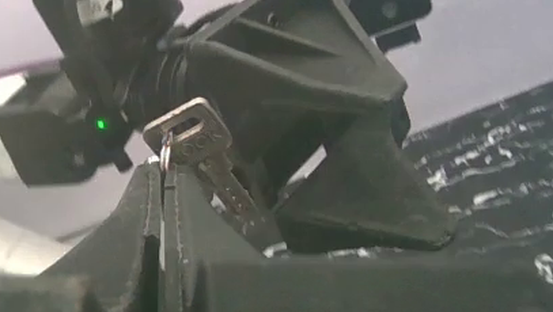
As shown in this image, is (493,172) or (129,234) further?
(493,172)

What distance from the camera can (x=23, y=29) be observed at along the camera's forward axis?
64.9 centimetres

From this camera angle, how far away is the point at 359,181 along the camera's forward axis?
24.9 centimetres

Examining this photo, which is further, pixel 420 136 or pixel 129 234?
pixel 420 136

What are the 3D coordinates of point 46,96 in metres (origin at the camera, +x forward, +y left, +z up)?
(0.337, 0.138, 0.035)

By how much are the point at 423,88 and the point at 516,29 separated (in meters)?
0.141

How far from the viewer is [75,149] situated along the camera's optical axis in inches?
13.08

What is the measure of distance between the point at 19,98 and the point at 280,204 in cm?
19.1

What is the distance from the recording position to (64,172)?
345mm

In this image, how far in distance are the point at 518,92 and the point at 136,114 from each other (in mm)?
614

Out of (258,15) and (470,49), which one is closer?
(258,15)

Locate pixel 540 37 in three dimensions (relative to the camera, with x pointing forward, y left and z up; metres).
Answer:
(0.838, -0.344, 0.160)

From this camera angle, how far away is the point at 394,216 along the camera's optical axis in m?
0.227

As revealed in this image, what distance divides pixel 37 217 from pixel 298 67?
66.5 centimetres

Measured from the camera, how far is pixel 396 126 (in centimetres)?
28.8

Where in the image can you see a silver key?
[211, 153]

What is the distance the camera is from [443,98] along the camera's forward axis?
2.744 ft

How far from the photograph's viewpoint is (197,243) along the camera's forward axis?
9.2cm
